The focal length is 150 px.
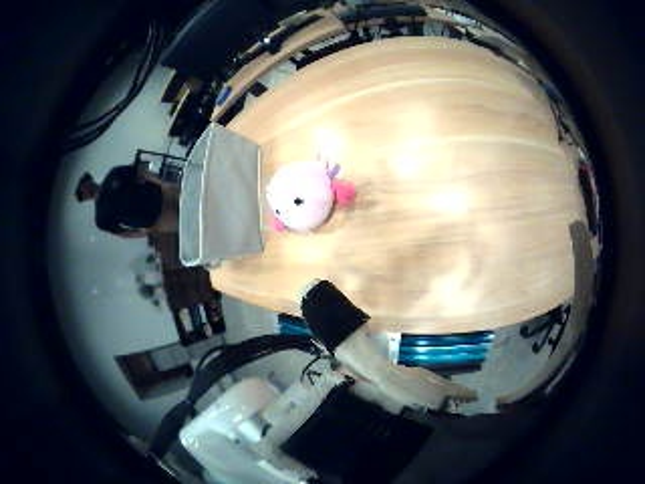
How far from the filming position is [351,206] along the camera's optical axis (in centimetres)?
26.3

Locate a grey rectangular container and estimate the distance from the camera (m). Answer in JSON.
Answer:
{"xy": [216, 192], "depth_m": 0.279}

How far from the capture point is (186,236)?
371 millimetres

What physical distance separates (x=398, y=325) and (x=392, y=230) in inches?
6.52

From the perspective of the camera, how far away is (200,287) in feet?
5.92

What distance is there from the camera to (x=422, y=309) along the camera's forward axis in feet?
0.66

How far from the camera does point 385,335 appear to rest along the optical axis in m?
0.27

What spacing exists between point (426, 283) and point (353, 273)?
12.4 centimetres

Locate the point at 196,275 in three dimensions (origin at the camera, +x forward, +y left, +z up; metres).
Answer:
(1.796, 1.803, -0.548)

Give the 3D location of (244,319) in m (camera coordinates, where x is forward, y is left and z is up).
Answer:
(1.768, 1.010, -1.110)

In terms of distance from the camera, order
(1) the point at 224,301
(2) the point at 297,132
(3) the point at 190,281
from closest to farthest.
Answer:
(2) the point at 297,132 < (3) the point at 190,281 < (1) the point at 224,301

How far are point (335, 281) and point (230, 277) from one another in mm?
400

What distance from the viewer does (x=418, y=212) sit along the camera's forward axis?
20.8 centimetres

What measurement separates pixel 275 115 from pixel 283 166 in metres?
0.20

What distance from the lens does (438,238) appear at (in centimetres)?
19.3

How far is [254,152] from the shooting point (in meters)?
0.38

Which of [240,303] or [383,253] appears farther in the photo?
[240,303]

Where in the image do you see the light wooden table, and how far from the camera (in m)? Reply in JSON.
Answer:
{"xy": [444, 182], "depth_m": 0.183}

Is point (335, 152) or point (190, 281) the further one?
point (190, 281)
